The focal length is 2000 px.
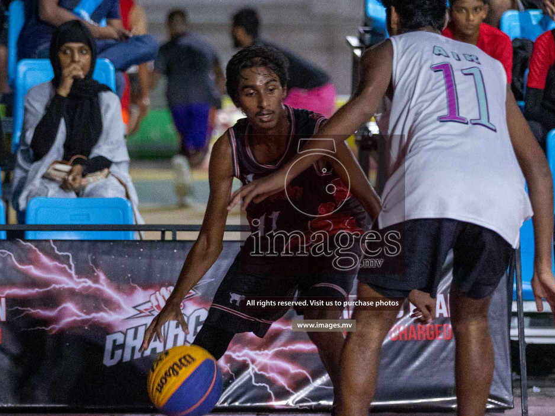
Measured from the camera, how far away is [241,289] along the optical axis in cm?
861

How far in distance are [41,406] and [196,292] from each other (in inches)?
39.6

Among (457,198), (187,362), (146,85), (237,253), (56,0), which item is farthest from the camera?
(146,85)

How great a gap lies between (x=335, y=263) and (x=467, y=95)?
1.49 metres

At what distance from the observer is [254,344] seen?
10.6m

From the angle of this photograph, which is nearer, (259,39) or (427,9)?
(427,9)

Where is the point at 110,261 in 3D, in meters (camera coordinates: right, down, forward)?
(-0.88, 0.28, 10.54)

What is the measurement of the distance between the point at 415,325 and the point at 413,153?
12.3 feet

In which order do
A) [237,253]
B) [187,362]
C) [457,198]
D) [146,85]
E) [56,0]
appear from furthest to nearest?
1. [146,85]
2. [56,0]
3. [237,253]
4. [187,362]
5. [457,198]

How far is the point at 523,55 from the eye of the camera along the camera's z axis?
15.4 meters

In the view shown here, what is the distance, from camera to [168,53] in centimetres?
2793

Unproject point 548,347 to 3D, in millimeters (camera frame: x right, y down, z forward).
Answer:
(2040, 1053, 14985)

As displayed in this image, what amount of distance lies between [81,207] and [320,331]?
4343mm

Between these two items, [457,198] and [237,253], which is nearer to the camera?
[457,198]

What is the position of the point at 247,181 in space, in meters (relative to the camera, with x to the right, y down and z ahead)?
(-0.12, -0.11, 8.38)

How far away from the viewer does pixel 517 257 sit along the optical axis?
10.6 meters

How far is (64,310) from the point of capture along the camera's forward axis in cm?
1049

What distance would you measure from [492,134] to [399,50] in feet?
1.51

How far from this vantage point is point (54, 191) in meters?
13.1

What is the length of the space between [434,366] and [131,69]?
344 inches

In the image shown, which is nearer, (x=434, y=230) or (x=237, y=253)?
(x=434, y=230)

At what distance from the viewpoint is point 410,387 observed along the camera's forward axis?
1068cm

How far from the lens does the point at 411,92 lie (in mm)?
7161
